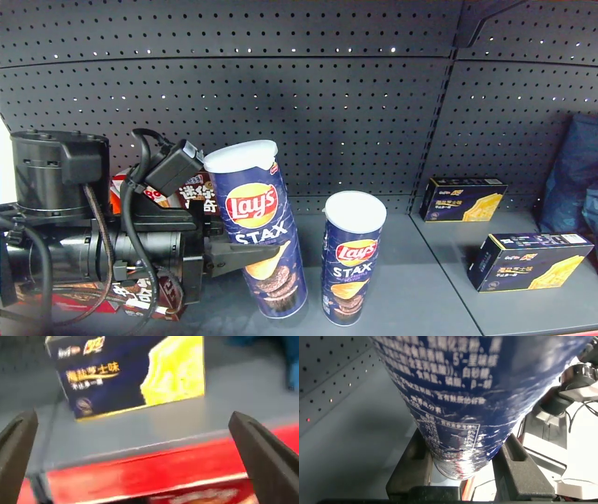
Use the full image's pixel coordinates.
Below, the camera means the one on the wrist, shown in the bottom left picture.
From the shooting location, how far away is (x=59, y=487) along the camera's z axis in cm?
25.3

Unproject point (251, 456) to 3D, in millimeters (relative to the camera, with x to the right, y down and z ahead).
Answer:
(42, 15, 109)

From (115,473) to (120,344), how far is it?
0.13m

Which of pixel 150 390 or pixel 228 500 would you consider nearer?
pixel 150 390

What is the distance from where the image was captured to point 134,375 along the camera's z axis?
0.28 metres

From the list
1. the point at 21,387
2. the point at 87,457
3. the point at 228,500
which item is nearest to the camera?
the point at 87,457

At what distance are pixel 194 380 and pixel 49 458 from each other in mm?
182

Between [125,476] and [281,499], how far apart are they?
18.4 centimetres

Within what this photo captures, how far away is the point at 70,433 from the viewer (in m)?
0.29

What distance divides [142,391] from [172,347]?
5.8 cm

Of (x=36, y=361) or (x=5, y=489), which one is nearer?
(x=5, y=489)

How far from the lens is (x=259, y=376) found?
308 millimetres

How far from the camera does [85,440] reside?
271 mm

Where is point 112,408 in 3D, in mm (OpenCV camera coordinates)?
(-44, -13, 297)

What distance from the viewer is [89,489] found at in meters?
0.26

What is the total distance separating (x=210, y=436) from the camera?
0.823 feet

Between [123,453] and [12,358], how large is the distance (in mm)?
368

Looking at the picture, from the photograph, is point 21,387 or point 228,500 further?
point 228,500

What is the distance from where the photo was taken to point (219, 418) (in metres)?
0.27

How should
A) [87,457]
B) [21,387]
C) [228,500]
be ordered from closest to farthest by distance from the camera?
[87,457]
[21,387]
[228,500]

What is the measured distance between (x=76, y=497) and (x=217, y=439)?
0.518 feet

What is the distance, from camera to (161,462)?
254 mm

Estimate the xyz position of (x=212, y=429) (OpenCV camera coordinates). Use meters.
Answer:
(0.060, 0.010, 0.255)
